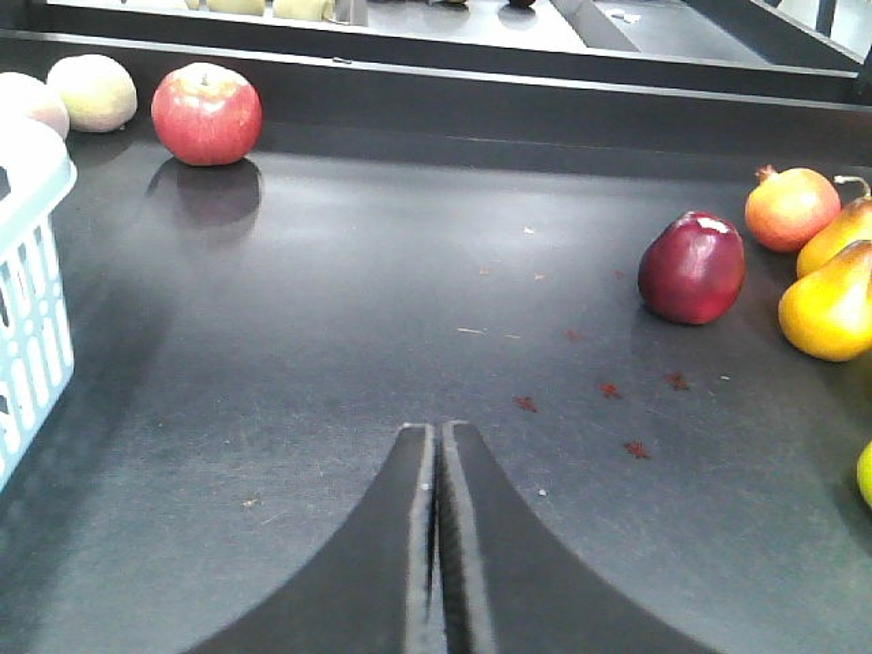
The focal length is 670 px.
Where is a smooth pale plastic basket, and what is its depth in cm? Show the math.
Location: (27, 314)
Edge pixels: (38, 121), (38, 429)
Apparent size = 429 - 121 = 308 px
Physical size ≈ 17.1 cm
Distance = focal length × physical size / apparent size = 670 × 17.1 / 308 = 37.2 cm
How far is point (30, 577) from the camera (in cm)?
32.6
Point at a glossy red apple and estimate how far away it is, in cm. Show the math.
Location: (206, 112)
Edge pixels: (206, 63), (206, 165)
Apparent size = 165 - 63 = 102 px
Physical size ≈ 9.8 cm
Distance = focal length × physical size / apparent size = 670 × 9.8 / 102 = 64.4 cm
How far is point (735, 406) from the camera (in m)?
0.480
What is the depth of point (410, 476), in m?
0.095
